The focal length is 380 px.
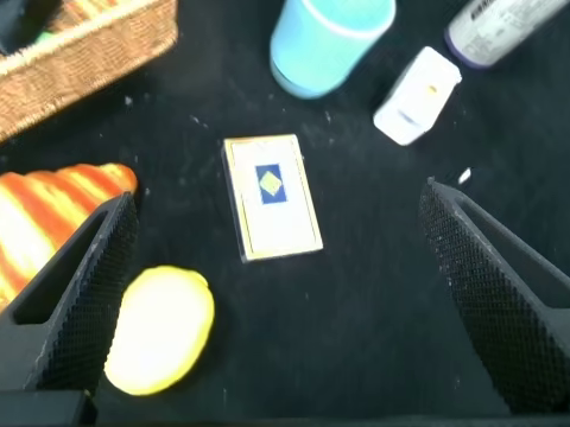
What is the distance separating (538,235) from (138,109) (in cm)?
39.4

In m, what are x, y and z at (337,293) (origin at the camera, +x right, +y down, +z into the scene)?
(0.041, 0.064, 0.311)

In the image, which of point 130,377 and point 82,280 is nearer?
point 82,280

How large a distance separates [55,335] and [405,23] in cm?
47.4

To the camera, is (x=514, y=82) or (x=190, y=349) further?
(x=514, y=82)

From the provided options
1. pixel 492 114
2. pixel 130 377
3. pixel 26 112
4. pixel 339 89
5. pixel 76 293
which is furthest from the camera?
pixel 492 114

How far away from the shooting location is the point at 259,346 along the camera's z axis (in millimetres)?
278

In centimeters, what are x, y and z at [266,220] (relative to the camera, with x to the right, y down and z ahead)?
(-1.5, 0.5, 29.4)

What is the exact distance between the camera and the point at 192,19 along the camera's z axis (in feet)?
1.146

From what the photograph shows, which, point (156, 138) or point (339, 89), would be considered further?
point (339, 89)

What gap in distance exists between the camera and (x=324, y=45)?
28.6 centimetres

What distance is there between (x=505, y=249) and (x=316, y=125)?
10.86 inches

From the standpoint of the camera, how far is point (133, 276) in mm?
264

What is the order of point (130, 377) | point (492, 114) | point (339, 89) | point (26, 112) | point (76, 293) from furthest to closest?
point (492, 114)
point (339, 89)
point (26, 112)
point (130, 377)
point (76, 293)

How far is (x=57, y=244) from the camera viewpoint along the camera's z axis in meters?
0.217

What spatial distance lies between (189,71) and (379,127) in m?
0.185

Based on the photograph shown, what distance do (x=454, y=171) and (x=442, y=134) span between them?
0.040 meters

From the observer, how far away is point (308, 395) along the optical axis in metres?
0.279

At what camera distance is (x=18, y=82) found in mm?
230

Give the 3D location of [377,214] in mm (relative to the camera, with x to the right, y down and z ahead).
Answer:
(80, 0, 347)

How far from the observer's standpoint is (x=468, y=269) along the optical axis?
10.2cm

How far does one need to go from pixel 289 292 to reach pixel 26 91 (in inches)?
9.28

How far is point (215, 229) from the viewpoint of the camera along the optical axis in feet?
0.968
